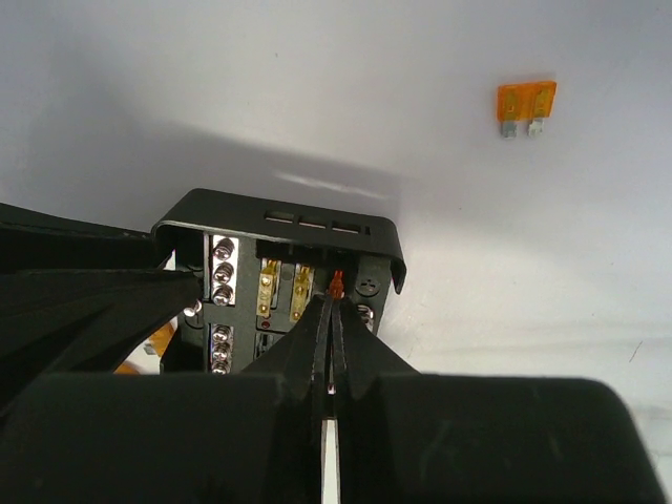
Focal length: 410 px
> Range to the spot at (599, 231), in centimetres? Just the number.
16.6
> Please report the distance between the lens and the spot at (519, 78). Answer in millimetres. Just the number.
139
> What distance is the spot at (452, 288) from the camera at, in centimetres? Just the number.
18.3
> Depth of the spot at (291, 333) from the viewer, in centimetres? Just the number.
10.3
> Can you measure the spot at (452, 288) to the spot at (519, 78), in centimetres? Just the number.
8.7
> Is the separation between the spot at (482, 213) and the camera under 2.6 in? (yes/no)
No
